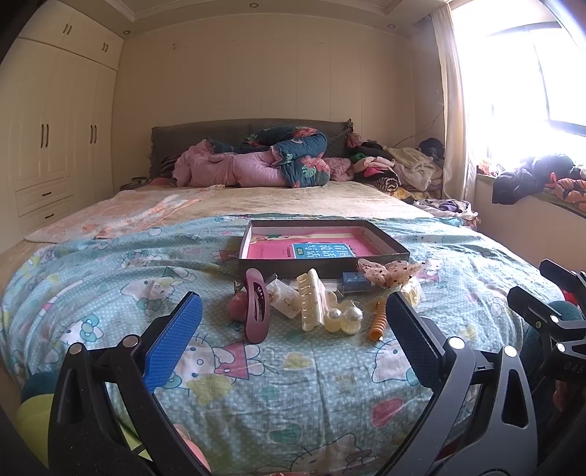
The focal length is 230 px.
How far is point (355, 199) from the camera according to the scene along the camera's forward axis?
1.113 m

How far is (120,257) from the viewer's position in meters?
0.382

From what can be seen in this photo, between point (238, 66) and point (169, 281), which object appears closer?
point (169, 281)

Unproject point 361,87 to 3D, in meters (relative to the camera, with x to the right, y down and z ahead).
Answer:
(0.834, -1.759, 2.225)

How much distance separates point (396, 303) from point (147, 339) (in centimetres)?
10.8

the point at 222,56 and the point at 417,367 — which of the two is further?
the point at 222,56

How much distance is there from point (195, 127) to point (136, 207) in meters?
1.522

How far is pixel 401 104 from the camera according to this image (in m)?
2.308

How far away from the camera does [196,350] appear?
0.689ft

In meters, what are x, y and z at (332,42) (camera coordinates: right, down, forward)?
(0.492, -2.332, 2.001)

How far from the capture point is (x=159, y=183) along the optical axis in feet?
5.616

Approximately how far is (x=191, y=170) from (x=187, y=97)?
126.9 cm

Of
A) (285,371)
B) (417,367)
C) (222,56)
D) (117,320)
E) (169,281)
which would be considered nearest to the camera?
(417,367)

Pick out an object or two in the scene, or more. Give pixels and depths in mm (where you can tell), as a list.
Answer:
- small blue box (353,282): 310 mm
- bed (293,395): 171 mm
- dotted fabric scrunchie (388,273): 294 mm
- shallow dark tray (322,260): 352 mm
- orange spiral hair tie (379,322)
- long mauve hair clip (256,311): 255 mm

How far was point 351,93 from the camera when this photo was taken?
2.243 metres

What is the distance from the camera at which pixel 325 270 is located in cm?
35.8

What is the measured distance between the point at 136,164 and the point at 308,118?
6.965 ft

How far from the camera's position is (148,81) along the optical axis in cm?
187.3
